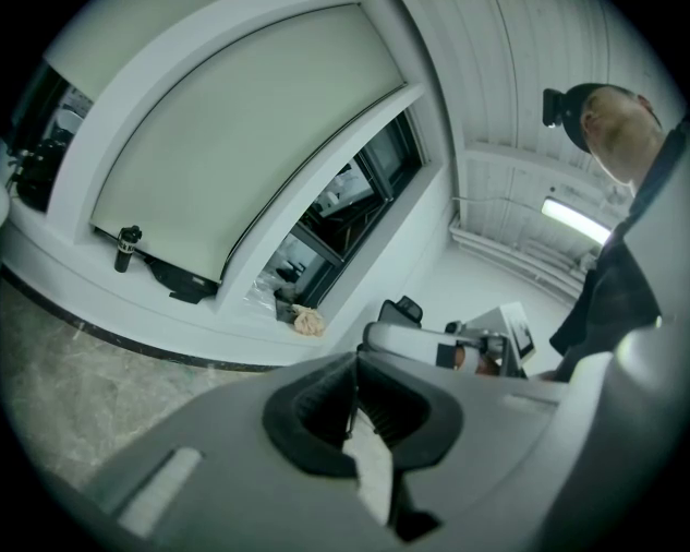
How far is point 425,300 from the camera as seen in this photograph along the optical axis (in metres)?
2.202

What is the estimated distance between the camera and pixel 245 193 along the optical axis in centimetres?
65.8

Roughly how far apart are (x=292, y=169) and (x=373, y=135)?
1.590ft

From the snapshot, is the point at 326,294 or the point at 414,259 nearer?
the point at 326,294

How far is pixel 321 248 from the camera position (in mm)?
1222

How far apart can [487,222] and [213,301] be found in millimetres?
2959

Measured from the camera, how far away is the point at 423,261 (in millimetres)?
1908

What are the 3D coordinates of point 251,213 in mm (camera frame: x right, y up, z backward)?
(-469, 311, -726)

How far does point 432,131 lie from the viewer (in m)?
1.051

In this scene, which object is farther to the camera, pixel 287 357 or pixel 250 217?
pixel 287 357

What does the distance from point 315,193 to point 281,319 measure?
2.742 ft

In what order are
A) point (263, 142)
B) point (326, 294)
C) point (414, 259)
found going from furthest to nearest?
point (414, 259)
point (326, 294)
point (263, 142)

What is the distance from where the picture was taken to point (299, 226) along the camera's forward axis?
3.361ft

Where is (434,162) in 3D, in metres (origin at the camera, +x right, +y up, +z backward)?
(0.900, 1.150, -1.328)

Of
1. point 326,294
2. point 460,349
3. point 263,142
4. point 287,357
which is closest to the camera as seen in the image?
point 460,349

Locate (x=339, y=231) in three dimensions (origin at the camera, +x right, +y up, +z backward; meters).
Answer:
(-0.053, 0.426, -1.544)

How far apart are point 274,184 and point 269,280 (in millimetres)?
647

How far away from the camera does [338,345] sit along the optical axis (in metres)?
1.517

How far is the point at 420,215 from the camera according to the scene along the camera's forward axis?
1391mm

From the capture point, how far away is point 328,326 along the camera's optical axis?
1278mm

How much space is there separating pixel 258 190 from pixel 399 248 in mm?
1168

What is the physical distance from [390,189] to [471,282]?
172.1cm

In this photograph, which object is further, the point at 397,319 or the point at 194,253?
the point at 397,319
